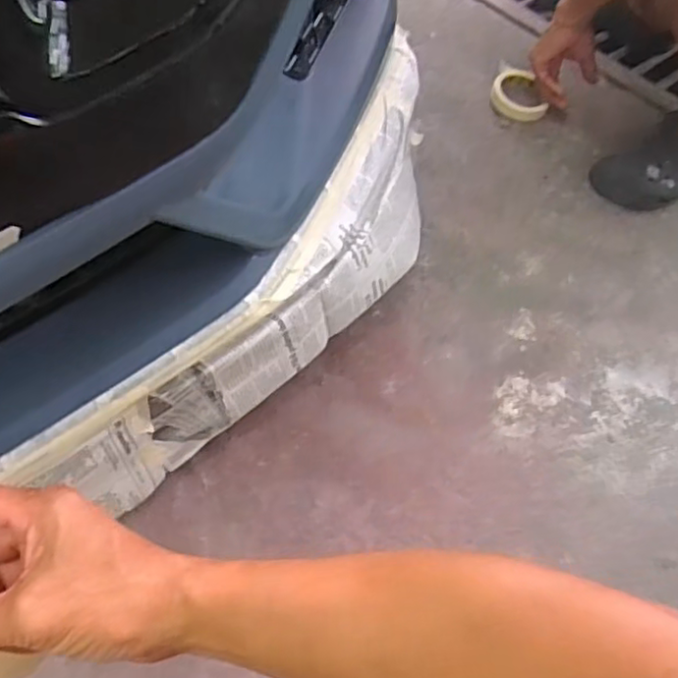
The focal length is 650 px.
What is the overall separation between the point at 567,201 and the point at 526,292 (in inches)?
7.04

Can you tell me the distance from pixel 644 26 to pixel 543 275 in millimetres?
595

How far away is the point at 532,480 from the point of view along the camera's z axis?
2.370 ft

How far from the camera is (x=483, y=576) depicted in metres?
0.28

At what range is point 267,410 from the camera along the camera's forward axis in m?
0.74

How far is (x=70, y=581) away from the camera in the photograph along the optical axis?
0.980ft

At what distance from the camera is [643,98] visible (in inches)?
42.41

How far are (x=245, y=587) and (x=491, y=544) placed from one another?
435 mm

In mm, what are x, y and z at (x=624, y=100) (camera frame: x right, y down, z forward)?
(468, -390, 1065)

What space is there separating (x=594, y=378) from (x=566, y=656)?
58.3 centimetres

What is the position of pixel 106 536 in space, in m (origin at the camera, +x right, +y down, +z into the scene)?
(-0.114, 0.097, 0.319)

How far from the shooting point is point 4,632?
29.1 cm

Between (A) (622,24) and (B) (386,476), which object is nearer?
(B) (386,476)

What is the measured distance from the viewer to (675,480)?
723 millimetres

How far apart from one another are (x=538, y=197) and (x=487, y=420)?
1.222 feet

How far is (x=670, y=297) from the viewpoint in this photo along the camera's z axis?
861mm

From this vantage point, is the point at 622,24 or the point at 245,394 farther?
the point at 622,24

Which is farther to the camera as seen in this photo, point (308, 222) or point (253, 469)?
point (253, 469)

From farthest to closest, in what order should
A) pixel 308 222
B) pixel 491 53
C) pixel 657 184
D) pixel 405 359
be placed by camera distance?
pixel 491 53, pixel 657 184, pixel 405 359, pixel 308 222

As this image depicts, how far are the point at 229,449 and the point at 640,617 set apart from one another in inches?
20.48

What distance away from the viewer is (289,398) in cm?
75.4

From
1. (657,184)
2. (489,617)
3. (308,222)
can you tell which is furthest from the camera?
(657,184)

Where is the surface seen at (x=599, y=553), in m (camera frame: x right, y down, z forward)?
(0.267, 0.220, 0.665)
